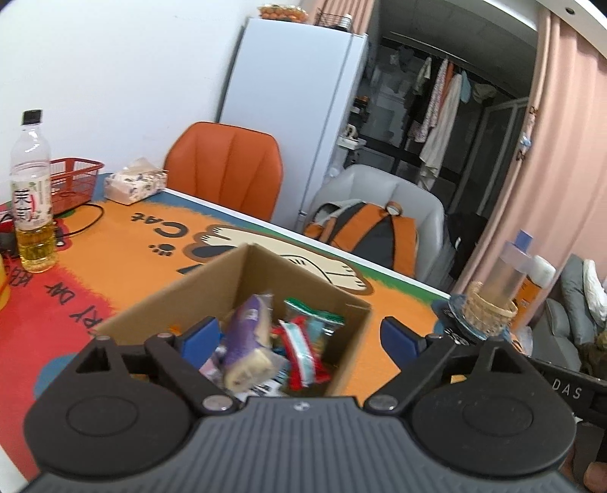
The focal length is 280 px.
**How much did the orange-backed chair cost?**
The photo can't show what the chair cost.

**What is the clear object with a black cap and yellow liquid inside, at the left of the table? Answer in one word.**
Bottle

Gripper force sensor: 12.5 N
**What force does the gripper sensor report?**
12.5 N

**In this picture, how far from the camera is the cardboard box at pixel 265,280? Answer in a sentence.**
The depth is 31.4 cm.

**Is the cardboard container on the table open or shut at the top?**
Open

